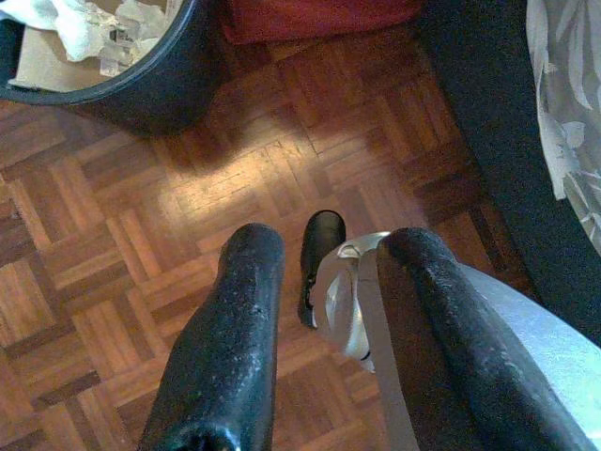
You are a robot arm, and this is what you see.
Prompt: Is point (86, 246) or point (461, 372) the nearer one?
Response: point (461, 372)

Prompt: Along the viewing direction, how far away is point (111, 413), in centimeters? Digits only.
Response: 64.3

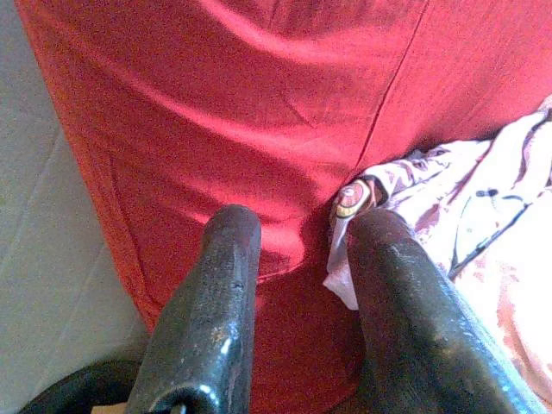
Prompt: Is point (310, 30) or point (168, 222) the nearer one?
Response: point (310, 30)

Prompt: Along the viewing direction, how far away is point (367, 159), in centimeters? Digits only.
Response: 44.9

